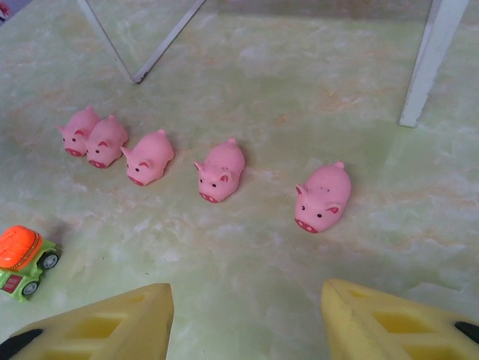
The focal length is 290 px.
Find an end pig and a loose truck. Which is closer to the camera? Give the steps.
End pig: pixel (323, 196), depth ≈ 18.7 cm
Loose truck: pixel (26, 259), depth ≈ 21.0 cm
Compare the depths: 18.7 < 21.0
Closer: end pig
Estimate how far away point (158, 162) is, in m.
0.243
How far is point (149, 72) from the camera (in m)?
0.339
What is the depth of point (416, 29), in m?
0.283
